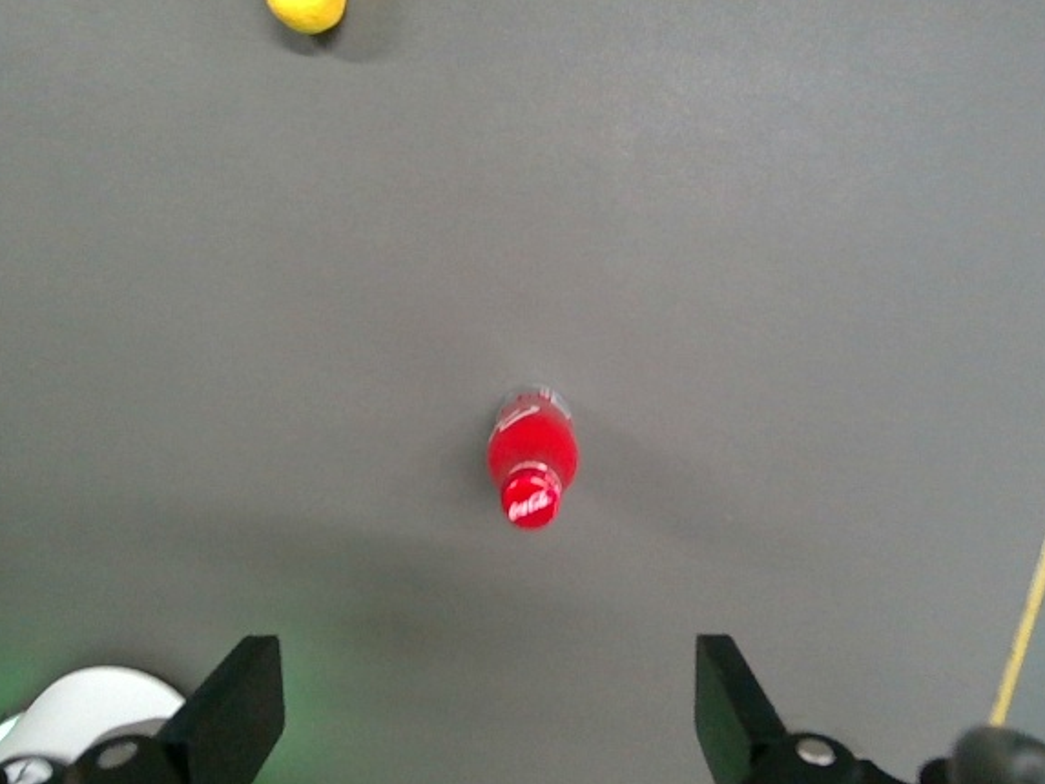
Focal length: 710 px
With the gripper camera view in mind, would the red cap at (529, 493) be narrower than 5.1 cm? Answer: Yes.
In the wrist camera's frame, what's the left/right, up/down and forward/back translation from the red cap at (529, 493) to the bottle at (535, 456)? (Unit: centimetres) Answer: right: 0.3 / up: 1.5 / forward: 2.6
